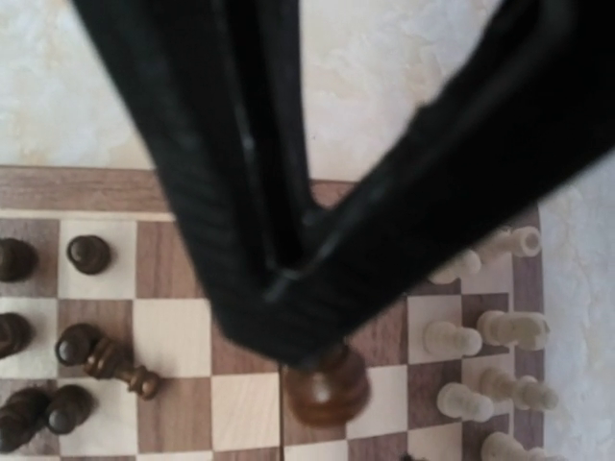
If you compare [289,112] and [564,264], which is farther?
[564,264]

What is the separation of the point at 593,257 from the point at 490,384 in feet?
0.44

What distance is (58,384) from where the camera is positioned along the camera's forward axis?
0.17 metres

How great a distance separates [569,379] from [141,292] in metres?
0.25

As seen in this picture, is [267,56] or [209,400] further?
[209,400]

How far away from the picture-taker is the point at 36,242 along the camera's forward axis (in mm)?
175

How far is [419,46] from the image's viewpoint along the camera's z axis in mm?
269

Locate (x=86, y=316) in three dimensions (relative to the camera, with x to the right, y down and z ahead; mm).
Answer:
(-83, 33, 177)

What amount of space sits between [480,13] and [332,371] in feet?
0.93

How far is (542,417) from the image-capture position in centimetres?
23.5

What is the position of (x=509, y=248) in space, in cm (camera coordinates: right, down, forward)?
(9.4, 0.8, 21.4)

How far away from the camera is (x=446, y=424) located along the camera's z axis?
8.53 inches

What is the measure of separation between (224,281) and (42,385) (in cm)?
14.5

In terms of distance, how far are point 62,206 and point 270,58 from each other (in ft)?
0.47

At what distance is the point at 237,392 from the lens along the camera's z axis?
19.0 centimetres

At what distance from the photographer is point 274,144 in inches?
2.84

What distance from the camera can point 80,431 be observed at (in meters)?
0.17

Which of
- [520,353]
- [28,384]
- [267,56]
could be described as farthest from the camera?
[520,353]

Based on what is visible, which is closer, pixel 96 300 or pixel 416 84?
pixel 96 300

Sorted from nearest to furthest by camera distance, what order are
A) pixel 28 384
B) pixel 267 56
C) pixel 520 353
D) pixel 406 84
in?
pixel 267 56, pixel 28 384, pixel 520 353, pixel 406 84

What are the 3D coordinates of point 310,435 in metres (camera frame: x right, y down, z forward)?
(0.003, 0.086, 0.197)

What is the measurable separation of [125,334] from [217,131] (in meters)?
0.15

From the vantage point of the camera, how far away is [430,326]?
0.22m
